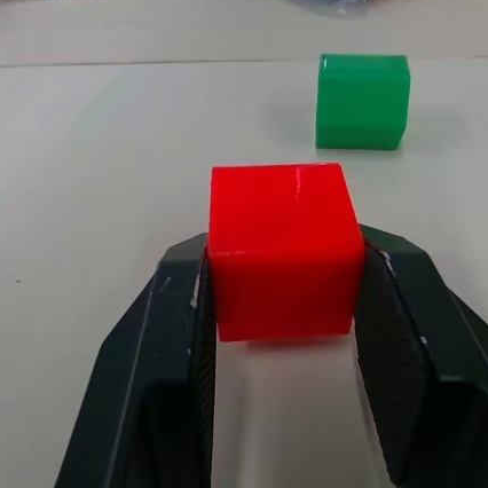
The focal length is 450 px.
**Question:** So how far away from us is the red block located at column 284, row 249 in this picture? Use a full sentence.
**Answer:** Relative to the camera, the red block located at column 284, row 249 sits at a depth of 0.080 meters.

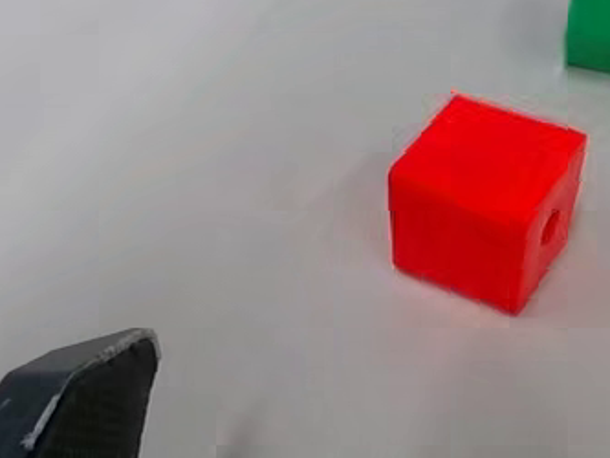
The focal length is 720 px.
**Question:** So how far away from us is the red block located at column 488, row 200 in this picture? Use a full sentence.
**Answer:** Relative to the camera, the red block located at column 488, row 200 sits at a depth of 0.134 meters.

